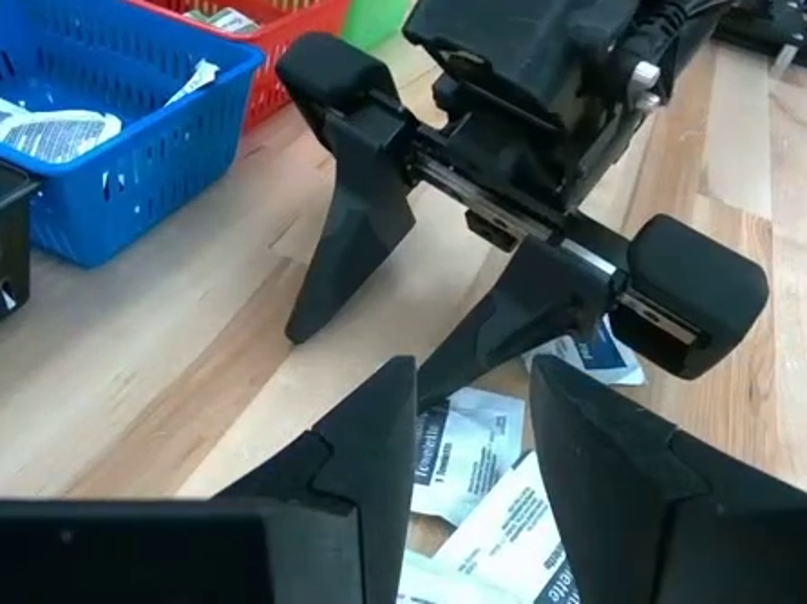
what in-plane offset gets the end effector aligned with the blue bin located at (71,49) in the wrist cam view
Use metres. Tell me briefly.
0.185 m left and 0.066 m up should do it.

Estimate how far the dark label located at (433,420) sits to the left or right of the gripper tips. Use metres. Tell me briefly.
Around 0.007 m left.

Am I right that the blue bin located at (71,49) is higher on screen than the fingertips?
Yes.

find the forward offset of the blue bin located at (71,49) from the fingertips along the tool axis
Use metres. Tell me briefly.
About 0.212 m.

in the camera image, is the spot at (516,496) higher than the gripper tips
No.

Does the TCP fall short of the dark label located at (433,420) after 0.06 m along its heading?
yes

